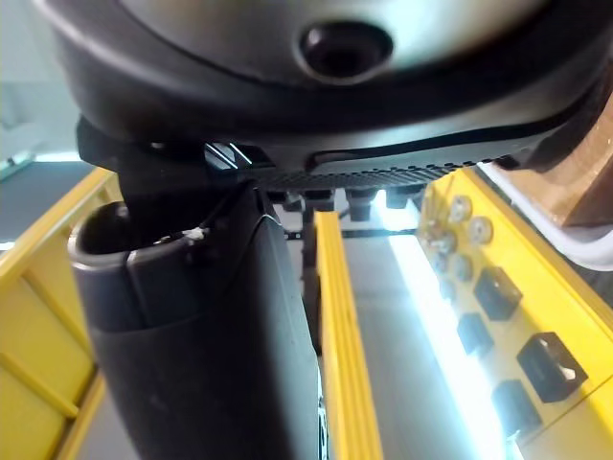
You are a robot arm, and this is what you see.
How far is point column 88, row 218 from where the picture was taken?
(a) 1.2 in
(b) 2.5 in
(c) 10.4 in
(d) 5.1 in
(b) 2.5 in

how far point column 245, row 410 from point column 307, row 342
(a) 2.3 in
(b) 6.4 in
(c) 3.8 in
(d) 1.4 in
(d) 1.4 in

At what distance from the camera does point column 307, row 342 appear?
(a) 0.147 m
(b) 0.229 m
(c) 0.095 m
(c) 0.095 m

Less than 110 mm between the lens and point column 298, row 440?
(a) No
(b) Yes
(b) Yes

